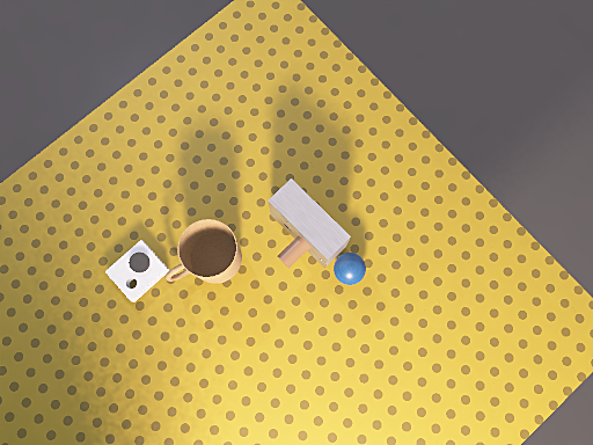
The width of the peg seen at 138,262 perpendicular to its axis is 36 millimetres.
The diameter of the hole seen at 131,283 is 20 millimetres.
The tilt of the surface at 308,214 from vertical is 90°.
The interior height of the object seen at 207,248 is 103 millimetres.
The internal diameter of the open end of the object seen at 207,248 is 94 millimetres.
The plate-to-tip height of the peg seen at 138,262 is 8 millimetres.
